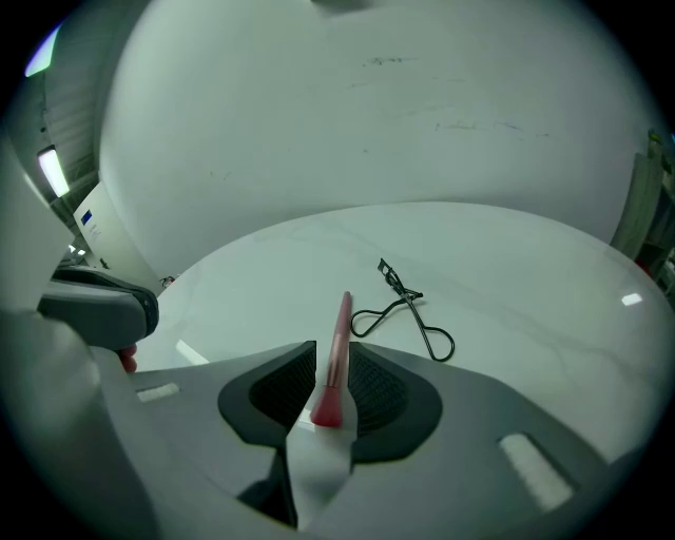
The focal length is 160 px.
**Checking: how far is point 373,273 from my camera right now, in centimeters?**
18.0

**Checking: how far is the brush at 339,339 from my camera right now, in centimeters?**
12.3

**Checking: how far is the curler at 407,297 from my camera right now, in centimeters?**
13.2

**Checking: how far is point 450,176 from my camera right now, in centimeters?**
27.0

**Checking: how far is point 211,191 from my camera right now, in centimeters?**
45.0

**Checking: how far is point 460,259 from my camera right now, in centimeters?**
16.3

